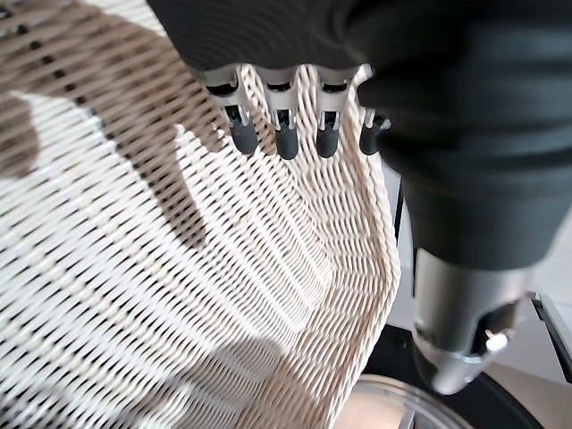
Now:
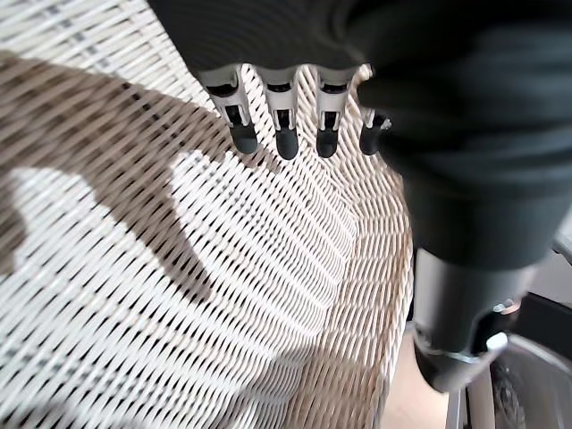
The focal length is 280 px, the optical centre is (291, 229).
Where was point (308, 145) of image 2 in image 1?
[300, 196]
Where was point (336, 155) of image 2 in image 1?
[325, 211]
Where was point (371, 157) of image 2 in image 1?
[357, 222]
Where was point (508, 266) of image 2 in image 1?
on the gripper
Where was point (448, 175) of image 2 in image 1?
on the gripper
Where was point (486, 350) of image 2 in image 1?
on the gripper
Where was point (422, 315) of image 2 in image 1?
on the gripper
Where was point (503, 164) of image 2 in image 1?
on the gripper
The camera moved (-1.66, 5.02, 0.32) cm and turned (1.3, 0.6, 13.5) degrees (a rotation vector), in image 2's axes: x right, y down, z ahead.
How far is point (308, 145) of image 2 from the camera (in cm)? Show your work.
Match in image 1: (300, 196)
Lens distortion: small
With the camera's turn undone = (300, 196) rotated by (-1.3, -0.6, -13.5) degrees = (290, 202)
Parallax in y = 202 - 145 = 57 px
Pixels from centre = 202 - 229 = -27 px
Depth = (focal length × move down - pixels from centre × move ahead) / parallax = (280 × 5.02 - (-27) × 0.32) / 57 = (1405.6 - (-8.64)) / 57 = 1414.24 / 57 = 24.8 cm
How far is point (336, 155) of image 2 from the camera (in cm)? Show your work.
Match in image 1: (325, 211)
Lens distortion: small
With the camera's turn undone = (325, 211) rotated by (-1.3, -0.6, -13.5) degrees = (318, 210)
Parallax in y = 210 - 155 = 55 px
Pixels from centre = 210 - 229 = -19 px
Depth = (focal length × move down - pixels from centre × move ahead) / parallax = (280 × 5.02 - (-19) × 0.32) / 55 = (1405.6 - (-6.08)) / 55 = 1411.68 / 55 = 25.7 cm
